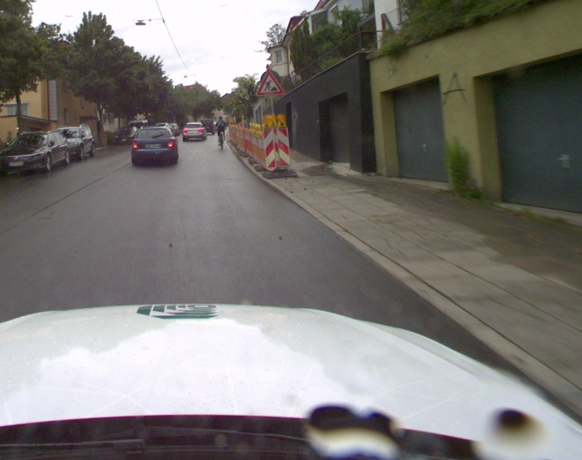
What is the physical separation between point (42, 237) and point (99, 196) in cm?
361

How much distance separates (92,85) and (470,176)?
3090cm

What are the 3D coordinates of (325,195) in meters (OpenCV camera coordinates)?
(0.56, -0.66, 9.60)

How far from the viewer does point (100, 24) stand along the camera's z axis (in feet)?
111

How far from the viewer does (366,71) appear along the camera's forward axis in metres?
13.0

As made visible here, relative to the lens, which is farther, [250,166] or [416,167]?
[250,166]

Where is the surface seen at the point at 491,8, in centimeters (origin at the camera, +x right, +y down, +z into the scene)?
(302, -340, 788)

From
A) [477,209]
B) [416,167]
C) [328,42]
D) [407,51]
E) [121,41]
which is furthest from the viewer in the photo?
[121,41]

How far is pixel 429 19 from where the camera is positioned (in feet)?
33.6

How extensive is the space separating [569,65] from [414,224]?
2999mm

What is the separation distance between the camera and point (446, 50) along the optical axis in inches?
373

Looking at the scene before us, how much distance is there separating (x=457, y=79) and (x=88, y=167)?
12.4 meters

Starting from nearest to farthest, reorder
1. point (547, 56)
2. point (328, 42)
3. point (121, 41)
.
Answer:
point (547, 56), point (328, 42), point (121, 41)

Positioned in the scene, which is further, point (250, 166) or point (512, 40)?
point (250, 166)

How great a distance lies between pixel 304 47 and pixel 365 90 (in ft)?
70.3

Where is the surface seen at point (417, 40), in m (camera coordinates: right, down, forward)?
(2.52, -3.83, 10.21)

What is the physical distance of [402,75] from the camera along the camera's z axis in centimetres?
1131

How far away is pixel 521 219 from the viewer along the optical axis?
7.51 m

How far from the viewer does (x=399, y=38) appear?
1073cm

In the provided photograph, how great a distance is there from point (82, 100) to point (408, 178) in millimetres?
39377

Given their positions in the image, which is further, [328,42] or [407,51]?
[328,42]

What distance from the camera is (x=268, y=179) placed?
41.3ft

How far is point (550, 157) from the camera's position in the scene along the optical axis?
26.7 feet
